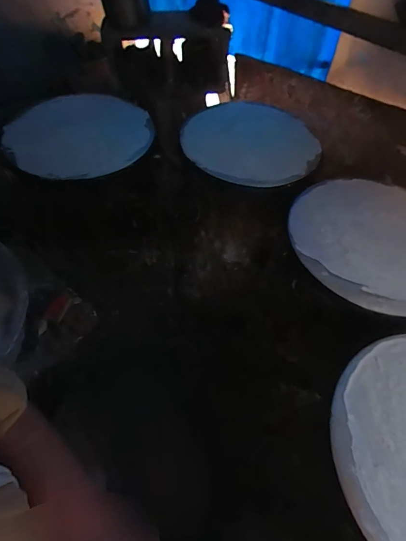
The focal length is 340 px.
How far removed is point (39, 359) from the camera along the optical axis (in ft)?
2.842

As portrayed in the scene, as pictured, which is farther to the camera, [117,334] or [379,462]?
[117,334]

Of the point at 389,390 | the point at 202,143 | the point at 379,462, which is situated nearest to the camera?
the point at 379,462

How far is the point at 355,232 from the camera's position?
2.387 feet

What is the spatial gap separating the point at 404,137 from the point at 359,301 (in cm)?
62.0

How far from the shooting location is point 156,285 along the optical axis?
1327 mm

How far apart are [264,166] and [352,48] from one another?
1.523ft

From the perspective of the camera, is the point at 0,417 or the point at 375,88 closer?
the point at 0,417

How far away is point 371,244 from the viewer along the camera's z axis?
714mm

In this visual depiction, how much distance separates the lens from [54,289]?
97.1 cm

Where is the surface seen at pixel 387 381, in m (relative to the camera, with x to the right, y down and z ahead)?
(0.292, 0.175, 0.548)

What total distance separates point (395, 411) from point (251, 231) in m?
0.566

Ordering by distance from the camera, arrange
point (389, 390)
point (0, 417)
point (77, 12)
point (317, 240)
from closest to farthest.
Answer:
point (0, 417) → point (389, 390) → point (317, 240) → point (77, 12)

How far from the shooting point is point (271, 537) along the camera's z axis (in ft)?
2.710

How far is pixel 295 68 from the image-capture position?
3.694ft

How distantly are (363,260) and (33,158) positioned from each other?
2.546 feet

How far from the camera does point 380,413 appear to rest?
516mm

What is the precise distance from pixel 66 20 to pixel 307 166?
1.157m

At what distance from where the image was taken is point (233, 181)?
804mm

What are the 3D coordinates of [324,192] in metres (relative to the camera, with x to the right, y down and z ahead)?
(0.279, -0.180, 0.786)

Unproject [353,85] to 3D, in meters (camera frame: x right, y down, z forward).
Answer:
(0.446, -0.551, 1.007)

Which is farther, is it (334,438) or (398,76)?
(398,76)

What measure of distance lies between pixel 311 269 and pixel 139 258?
59.5cm
